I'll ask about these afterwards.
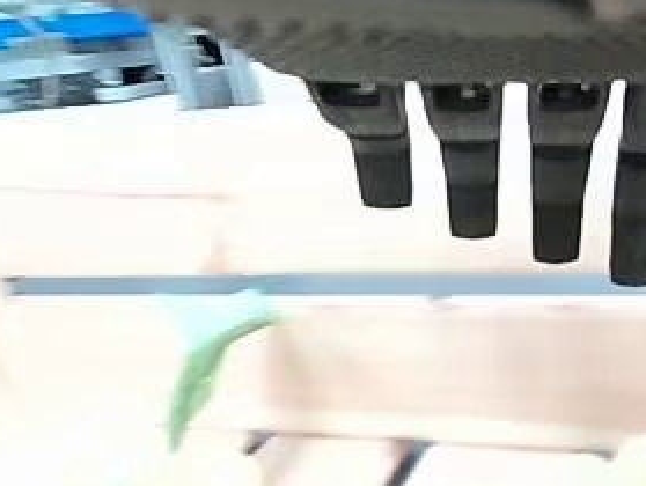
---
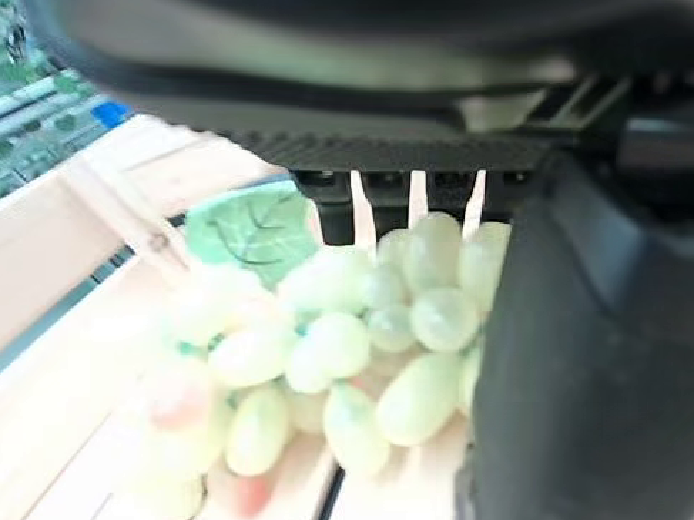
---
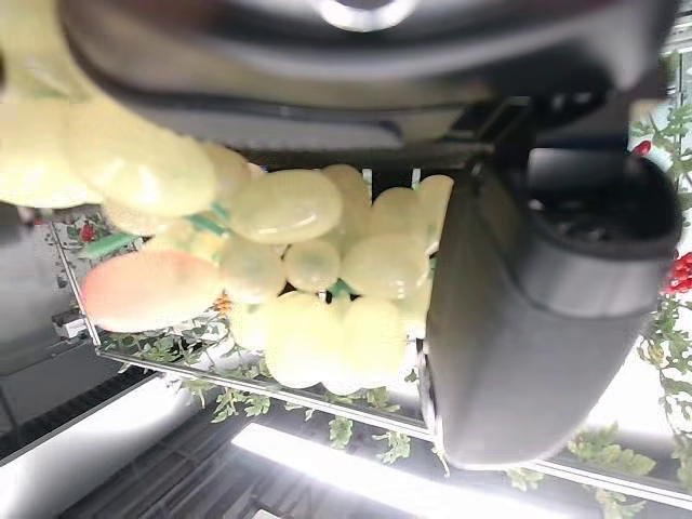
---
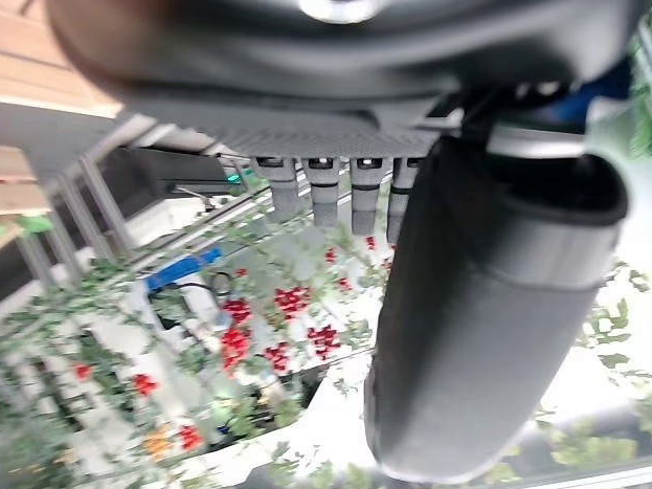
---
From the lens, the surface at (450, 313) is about 62 mm away.
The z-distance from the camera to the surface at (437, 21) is 44 mm.
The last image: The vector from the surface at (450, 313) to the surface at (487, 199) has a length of 24 mm.
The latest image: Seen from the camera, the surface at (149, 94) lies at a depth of 58 mm.
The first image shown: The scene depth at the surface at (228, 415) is 319 mm.
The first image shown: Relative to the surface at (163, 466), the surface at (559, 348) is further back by 59 mm.
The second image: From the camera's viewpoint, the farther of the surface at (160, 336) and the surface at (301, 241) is the surface at (301, 241).
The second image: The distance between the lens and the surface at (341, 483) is 156 mm.
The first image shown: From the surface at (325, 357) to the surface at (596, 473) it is 156 mm.
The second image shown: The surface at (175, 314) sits 176 mm from the camera.
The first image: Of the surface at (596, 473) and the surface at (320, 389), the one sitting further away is the surface at (320, 389).
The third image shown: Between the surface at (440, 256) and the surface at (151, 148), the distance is 69 mm.
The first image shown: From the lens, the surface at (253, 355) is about 303 mm away.
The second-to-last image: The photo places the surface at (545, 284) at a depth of 52 mm.
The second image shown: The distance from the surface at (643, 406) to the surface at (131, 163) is 328 mm.
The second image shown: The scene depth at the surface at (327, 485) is 157 mm.
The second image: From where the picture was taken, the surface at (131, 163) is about 314 mm away.
